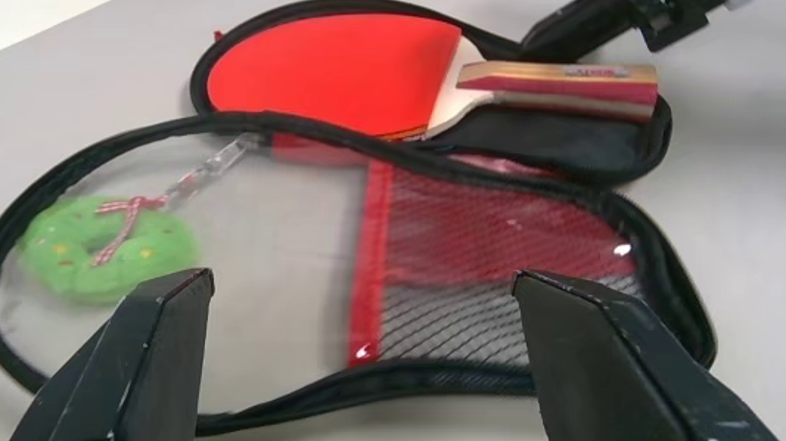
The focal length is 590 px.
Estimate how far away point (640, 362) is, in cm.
6.8
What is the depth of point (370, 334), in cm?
20.9
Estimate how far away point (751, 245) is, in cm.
23.2
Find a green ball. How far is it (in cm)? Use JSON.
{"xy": [96, 244], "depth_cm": 25.2}
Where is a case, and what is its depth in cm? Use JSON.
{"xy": [465, 280], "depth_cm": 22.6}
